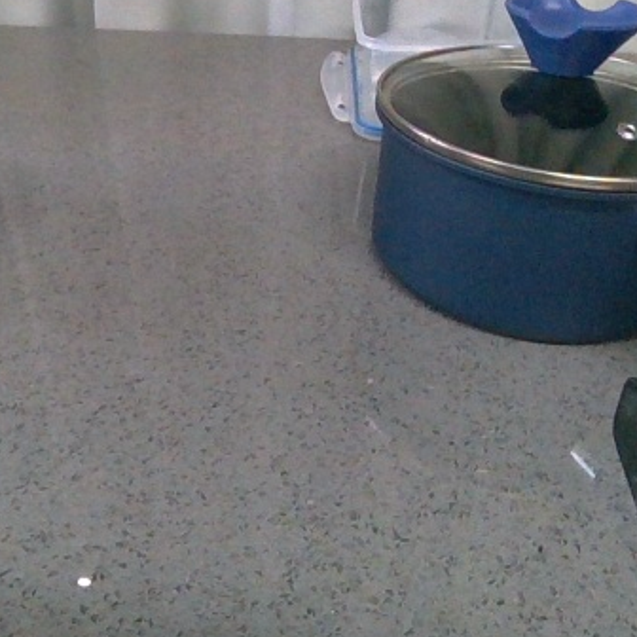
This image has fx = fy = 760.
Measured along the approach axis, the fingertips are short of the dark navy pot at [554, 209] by 0.199 m.
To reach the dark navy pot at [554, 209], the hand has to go right.
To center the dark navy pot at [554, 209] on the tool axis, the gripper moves 0.129 m right and 0.080 m down.
